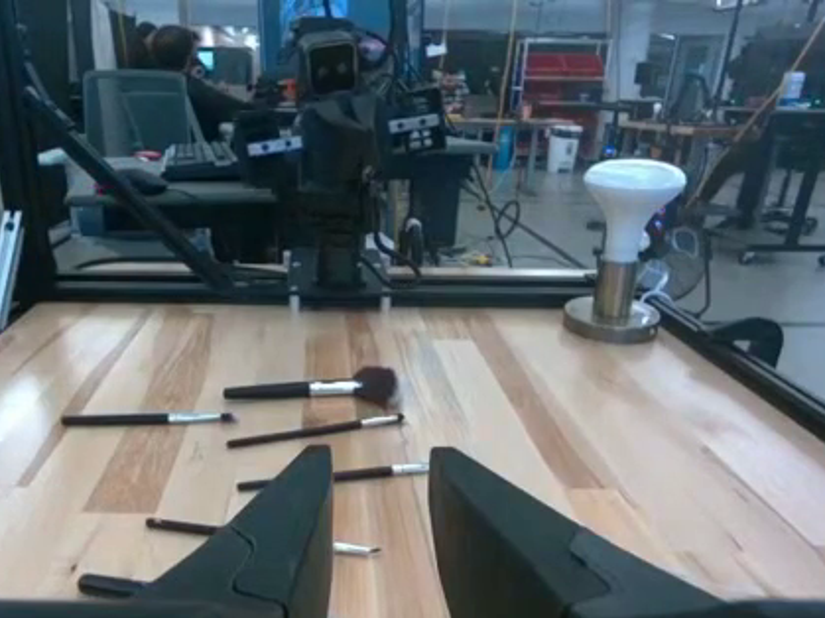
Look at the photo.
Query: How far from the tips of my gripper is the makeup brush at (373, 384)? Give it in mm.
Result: 432 millimeters
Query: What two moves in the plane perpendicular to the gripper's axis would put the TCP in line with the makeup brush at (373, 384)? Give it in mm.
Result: right 33 millimeters, down 155 millimeters
